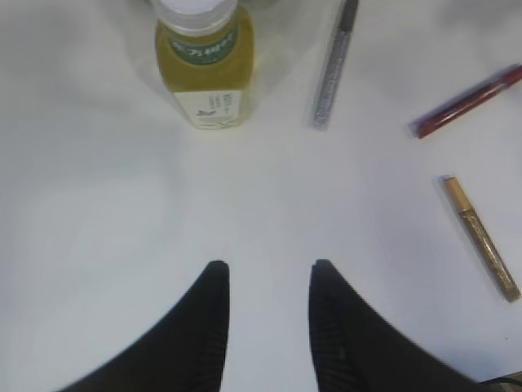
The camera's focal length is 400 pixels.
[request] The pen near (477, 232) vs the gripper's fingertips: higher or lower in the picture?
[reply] higher
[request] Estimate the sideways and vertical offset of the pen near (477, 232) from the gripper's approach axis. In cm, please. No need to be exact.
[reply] 20 cm to the right, then 10 cm down
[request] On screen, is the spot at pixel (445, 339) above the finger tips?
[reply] no
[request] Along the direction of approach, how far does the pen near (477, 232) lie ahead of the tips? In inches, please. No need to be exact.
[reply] 9 in
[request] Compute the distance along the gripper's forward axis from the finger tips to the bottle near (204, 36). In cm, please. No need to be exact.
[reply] 11 cm
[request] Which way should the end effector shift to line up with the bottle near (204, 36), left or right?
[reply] left
